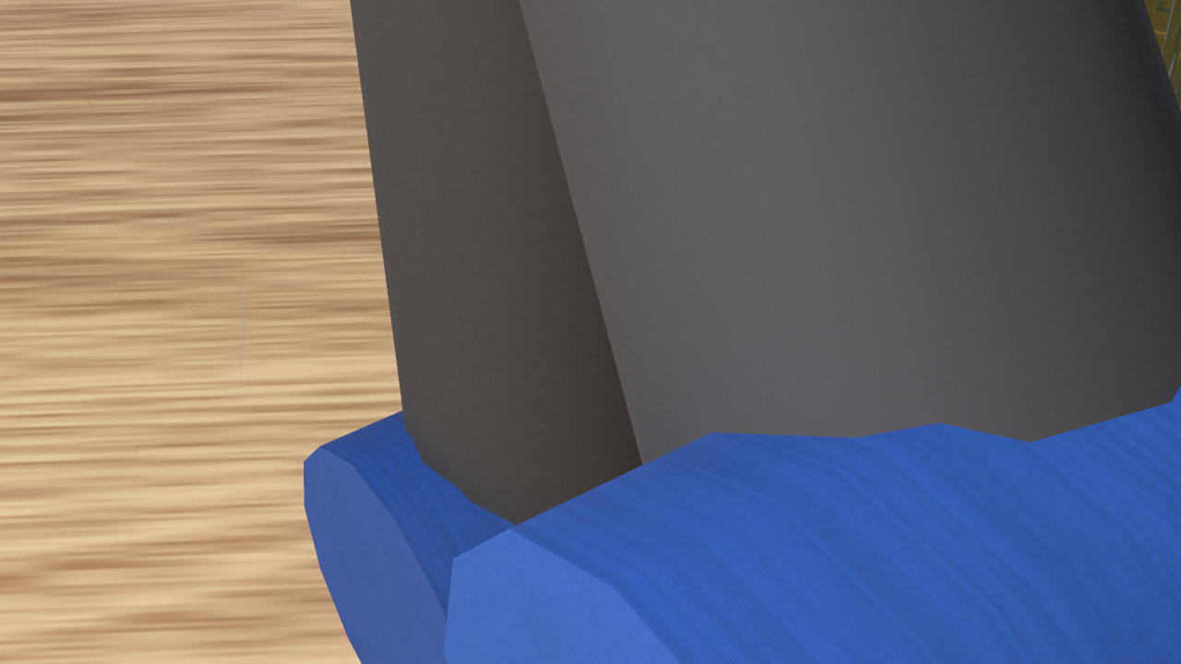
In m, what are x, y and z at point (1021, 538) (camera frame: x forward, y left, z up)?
(0.174, -0.041, -0.019)

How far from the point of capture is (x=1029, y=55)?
0.19 meters

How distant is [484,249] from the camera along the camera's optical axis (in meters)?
0.39

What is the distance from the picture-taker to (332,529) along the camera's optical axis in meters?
0.49

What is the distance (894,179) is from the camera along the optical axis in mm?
190

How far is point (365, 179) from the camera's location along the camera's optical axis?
80.6 centimetres

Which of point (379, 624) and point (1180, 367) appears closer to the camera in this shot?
point (1180, 367)

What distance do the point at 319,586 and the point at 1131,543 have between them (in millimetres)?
484

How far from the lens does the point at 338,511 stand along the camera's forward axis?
1.555ft

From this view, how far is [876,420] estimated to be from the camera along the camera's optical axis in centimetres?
18.7

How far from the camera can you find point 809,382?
191mm

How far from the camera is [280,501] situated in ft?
2.17

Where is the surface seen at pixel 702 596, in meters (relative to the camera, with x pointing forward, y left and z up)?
(0.169, -0.010, -0.024)

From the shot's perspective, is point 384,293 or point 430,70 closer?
point 430,70

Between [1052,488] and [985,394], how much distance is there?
1.2 centimetres

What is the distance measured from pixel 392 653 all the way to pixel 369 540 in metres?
0.04

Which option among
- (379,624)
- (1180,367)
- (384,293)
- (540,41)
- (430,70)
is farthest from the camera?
(384,293)

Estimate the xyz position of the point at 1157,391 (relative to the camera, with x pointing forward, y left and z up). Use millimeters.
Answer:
(188, -58, -6)

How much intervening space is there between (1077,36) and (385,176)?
223 millimetres

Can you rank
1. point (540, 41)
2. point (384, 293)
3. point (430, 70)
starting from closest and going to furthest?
1. point (540, 41)
2. point (430, 70)
3. point (384, 293)

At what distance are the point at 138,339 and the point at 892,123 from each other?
577mm

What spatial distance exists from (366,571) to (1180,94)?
49.2cm

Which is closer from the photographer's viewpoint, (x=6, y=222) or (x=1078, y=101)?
(x=1078, y=101)
